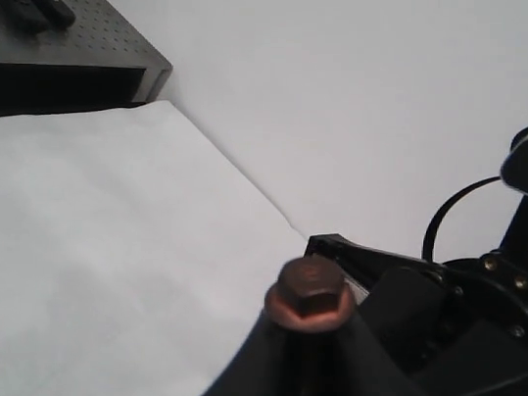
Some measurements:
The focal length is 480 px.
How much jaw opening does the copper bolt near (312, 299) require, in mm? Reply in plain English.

Roughly 18mm.

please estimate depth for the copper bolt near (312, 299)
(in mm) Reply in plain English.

97mm, roughly.

